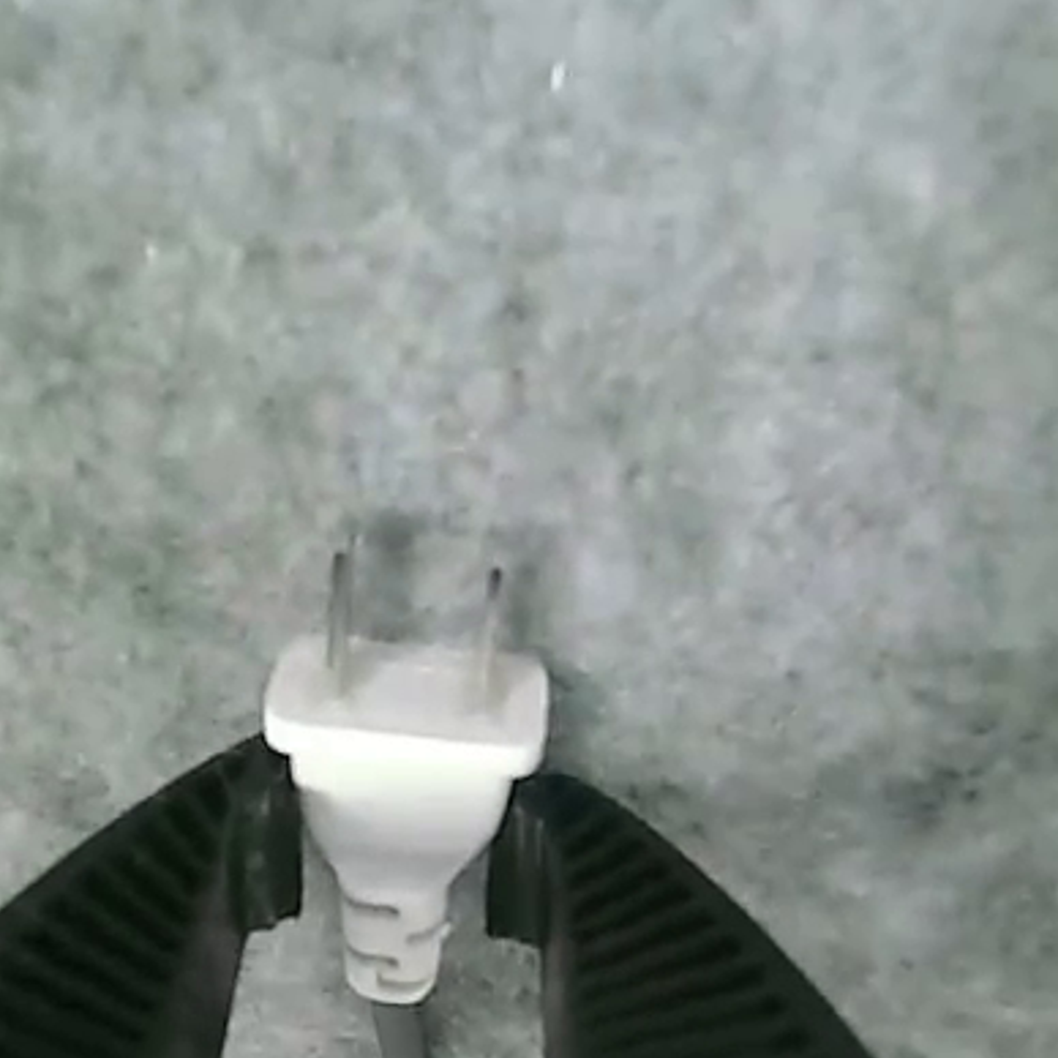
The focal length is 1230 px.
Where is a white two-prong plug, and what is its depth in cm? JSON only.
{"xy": [404, 715], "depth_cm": 11.8}
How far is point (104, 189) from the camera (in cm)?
11.2
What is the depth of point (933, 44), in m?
0.105
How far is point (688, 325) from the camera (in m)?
0.115
